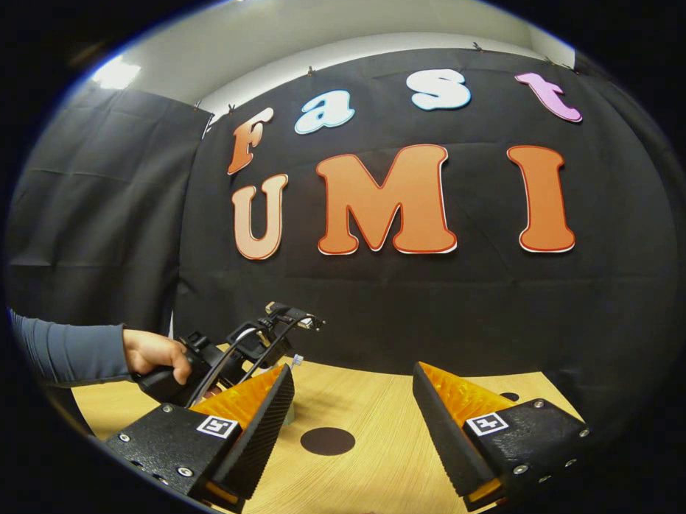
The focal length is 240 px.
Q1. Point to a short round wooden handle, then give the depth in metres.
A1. I don't see the short round wooden handle anywhere in the frame.

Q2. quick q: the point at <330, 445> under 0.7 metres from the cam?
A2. yep

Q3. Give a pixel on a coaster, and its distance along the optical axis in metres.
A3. <327, 441>, 0.309 metres

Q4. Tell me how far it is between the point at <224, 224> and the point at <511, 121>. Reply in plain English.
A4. It's about 1.094 metres.

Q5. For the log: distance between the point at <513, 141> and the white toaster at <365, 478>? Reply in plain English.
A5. This photo doesn't show any white toaster.

